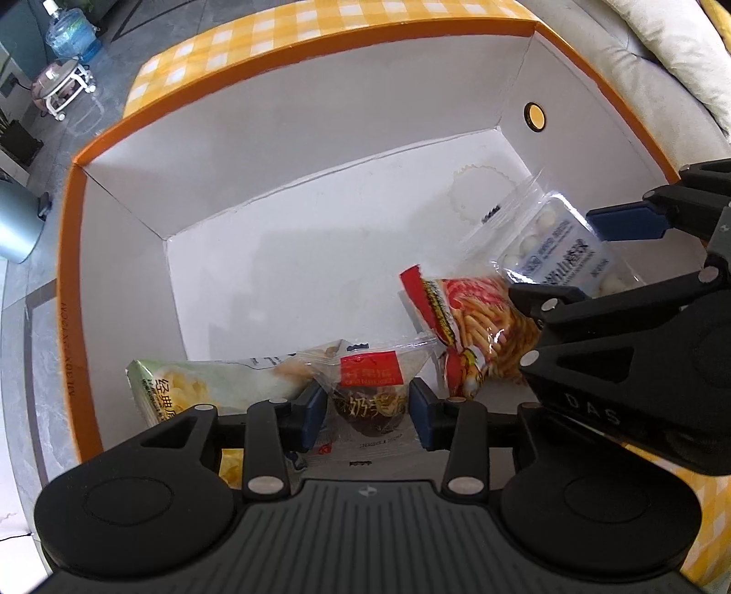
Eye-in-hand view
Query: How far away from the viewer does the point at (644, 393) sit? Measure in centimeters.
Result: roughly 5.2 cm
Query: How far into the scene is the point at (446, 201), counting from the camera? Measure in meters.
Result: roughly 0.230 m
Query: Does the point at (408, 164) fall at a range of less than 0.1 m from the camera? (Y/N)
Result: N
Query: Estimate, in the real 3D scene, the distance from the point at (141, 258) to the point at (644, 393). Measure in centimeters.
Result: roughly 24.7 cm
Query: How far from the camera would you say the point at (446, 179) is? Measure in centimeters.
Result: roughly 23.4 cm
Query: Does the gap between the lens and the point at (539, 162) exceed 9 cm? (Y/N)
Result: Y
